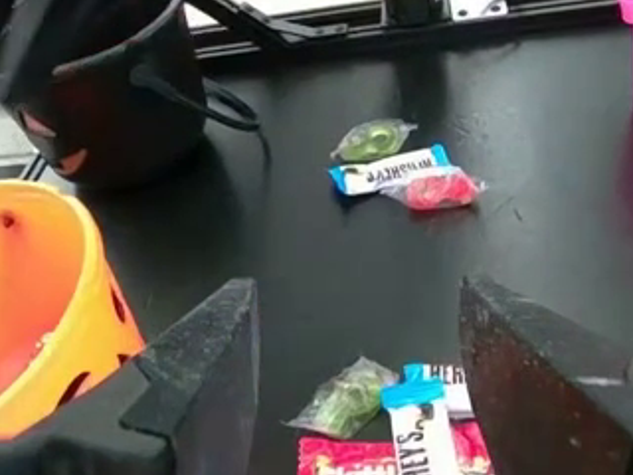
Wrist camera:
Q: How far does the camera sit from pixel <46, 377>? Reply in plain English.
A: Pixel <46, 377> lies at roughly 26.1cm from the camera.
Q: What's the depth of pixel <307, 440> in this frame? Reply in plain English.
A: Pixel <307, 440> is at a depth of 35.4cm.
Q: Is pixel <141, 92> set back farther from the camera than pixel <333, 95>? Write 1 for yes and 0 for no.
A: 0
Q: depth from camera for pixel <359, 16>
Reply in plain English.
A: The depth of pixel <359, 16> is 65.1cm.
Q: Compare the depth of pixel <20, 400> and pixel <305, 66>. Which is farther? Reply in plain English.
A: Of pixel <20, 400> and pixel <305, 66>, the one with the larger depth is pixel <305, 66>.
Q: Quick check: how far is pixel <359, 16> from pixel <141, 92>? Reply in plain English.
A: Pixel <359, 16> and pixel <141, 92> sit about 27.9cm from each other.
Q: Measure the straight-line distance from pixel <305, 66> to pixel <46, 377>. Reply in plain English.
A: The Euclidean distance from pixel <305, 66> to pixel <46, 377> measures 44.2cm.
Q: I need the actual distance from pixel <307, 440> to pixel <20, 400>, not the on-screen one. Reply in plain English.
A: A string stretched from pixel <307, 440> to pixel <20, 400> would measure 15.7cm.
